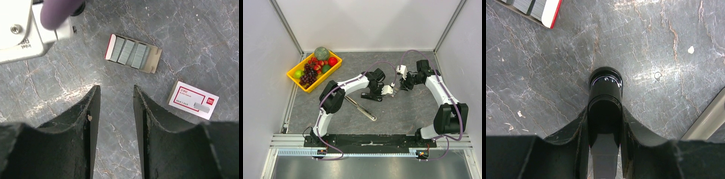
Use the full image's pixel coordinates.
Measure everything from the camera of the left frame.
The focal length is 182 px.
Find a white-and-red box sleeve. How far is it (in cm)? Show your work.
Position in the image: (193, 100)
Edge pixels: (171, 91), (214, 108)
Apparent span = sqrt((214 - 171)^2 + (108 - 91)^2) = 46 px
Actual span ≈ 7.1 cm
Distance = focal length * actual span / apparent span = 182 * 7.1 / 46 = 28.1 cm
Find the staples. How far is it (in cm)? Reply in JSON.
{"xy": [130, 52], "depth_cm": 26.7}
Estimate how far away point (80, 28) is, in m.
0.272
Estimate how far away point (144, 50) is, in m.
0.267
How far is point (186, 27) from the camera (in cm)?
27.3
